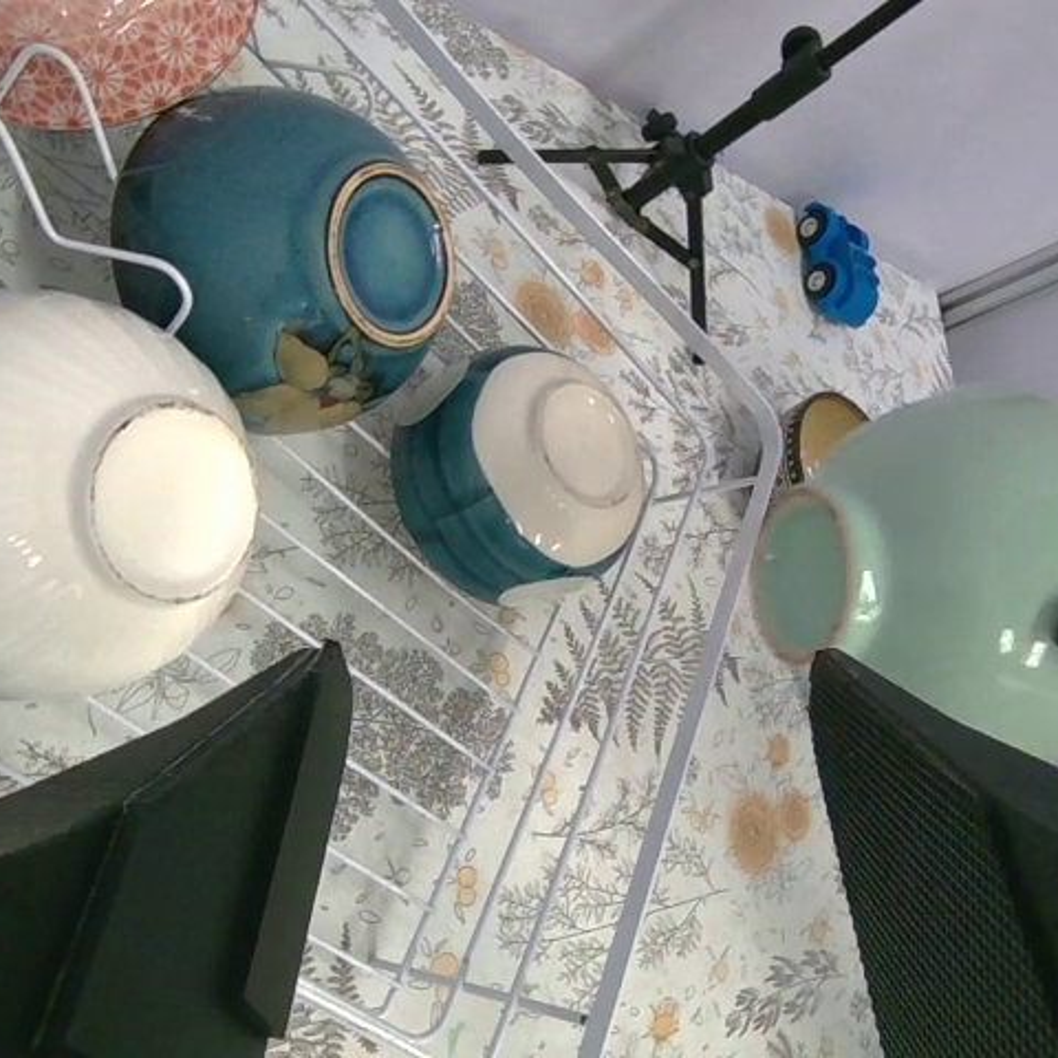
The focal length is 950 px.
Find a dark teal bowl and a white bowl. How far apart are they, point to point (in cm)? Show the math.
Dark teal bowl: pixel (274, 197), depth ~ 29.1 cm
White bowl: pixel (34, 486), depth ~ 22.5 cm
Gap across the image ~ 10.0 cm
Depth gap = 29.1 - 22.5 = 6.6 cm
Straight-line distance = sqrt(gap across the image**2 + depth gap**2) = sqrt(10.0**2 + 6.6**2) = 12.0 cm
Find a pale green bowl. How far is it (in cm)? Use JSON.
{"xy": [955, 523], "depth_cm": 24.5}
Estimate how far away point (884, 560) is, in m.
0.252
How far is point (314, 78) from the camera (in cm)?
45.8
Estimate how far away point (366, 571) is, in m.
0.411
